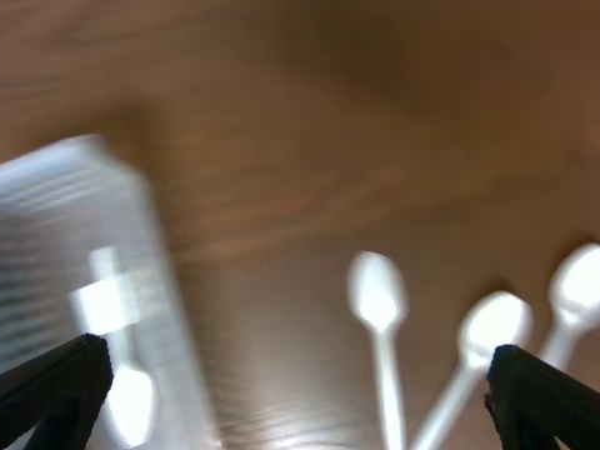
- Would the hand remain short of the white spoon at pixel (495,324) following a 0.1 metres forward move along its axis? (Y/N)
- Y
- On which side, left or right, of the fingers is the white container at pixel (20,219)?
- left
- so is the white spoon at pixel (495,324) left of the tool tip or what
(Y/N)
- N
- Tell me the along-axis distance from the gripper's tips to the white container at pixel (20,219). Give it in m.
- 0.251 metres
